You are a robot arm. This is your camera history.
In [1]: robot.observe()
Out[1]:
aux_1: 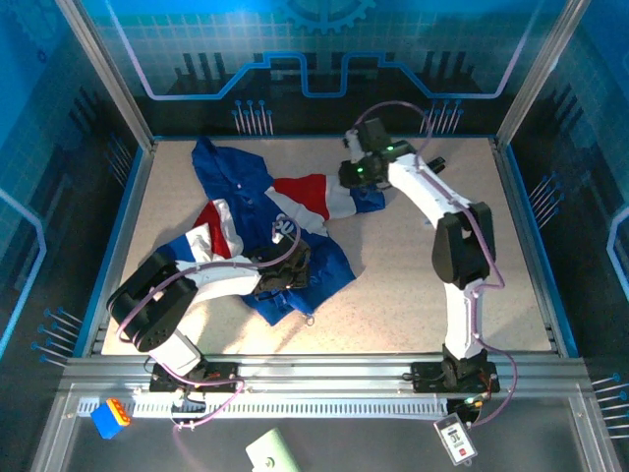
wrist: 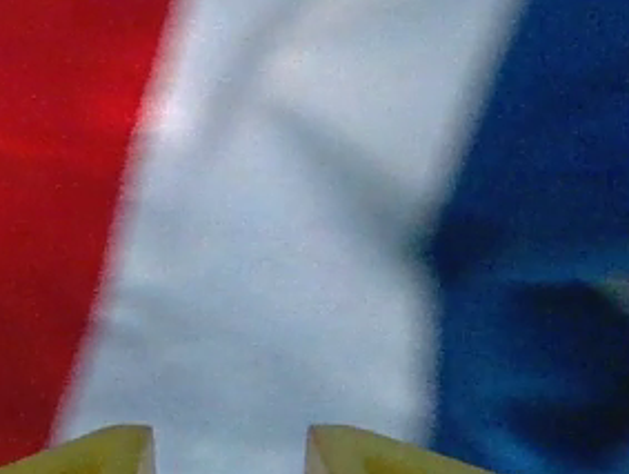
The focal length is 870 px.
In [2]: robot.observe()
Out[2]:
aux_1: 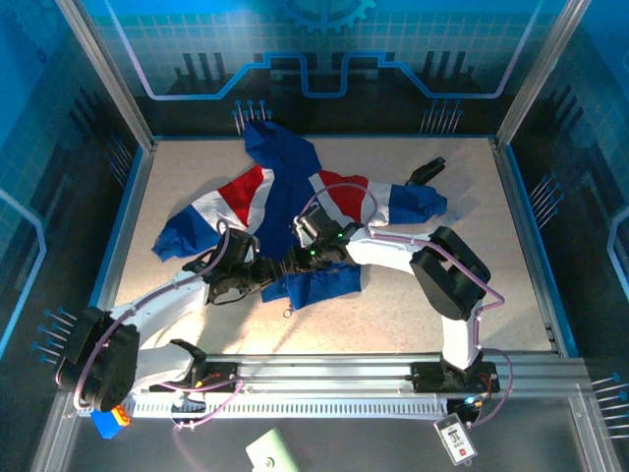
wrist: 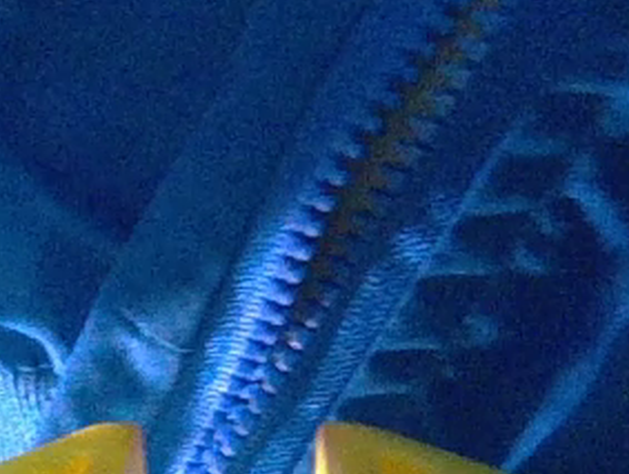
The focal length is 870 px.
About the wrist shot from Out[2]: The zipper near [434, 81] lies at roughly 10 cm from the camera.
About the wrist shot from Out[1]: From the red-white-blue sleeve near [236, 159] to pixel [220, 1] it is 4 cm.
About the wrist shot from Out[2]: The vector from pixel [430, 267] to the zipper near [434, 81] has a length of 2 cm.
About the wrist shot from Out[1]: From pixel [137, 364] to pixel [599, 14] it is 14 cm.
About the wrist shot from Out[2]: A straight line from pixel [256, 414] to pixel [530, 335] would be 4 cm long.
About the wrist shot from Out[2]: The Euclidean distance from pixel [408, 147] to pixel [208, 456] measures 5 cm.
